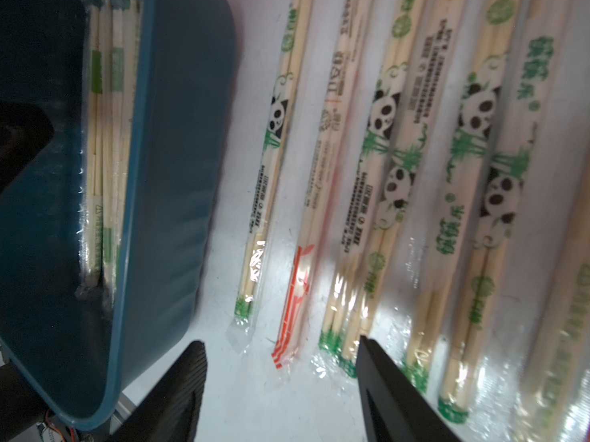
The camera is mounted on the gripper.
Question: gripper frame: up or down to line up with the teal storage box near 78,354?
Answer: down

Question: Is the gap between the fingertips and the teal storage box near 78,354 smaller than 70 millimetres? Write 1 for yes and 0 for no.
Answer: 0

